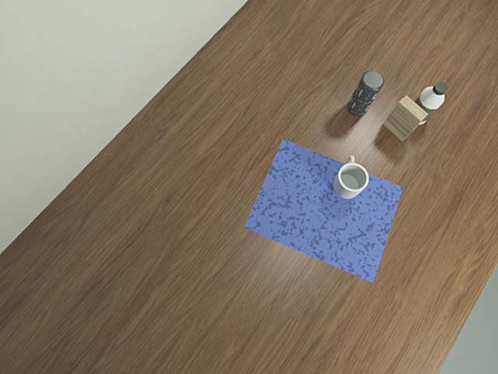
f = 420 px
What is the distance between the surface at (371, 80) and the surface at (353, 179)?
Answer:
about 23.7 centimetres
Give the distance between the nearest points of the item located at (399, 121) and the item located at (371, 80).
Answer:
about 5.2 centimetres
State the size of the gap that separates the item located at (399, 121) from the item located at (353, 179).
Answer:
about 14.8 centimetres
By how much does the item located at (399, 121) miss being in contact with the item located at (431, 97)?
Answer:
about 3.4 centimetres
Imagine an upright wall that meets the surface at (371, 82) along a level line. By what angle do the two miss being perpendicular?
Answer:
about 1 deg
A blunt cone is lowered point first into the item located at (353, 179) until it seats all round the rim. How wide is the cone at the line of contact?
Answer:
about 6.1 centimetres
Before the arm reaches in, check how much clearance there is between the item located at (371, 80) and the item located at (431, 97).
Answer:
about 10.7 centimetres
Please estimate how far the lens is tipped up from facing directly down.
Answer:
about 20 deg
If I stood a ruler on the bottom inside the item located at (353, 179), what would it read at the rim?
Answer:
about 5.6 centimetres
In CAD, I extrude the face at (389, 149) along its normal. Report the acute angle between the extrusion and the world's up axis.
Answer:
about 0 deg
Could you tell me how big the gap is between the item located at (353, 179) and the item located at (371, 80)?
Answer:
about 13.1 centimetres
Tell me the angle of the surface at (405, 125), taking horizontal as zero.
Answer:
about 90 deg
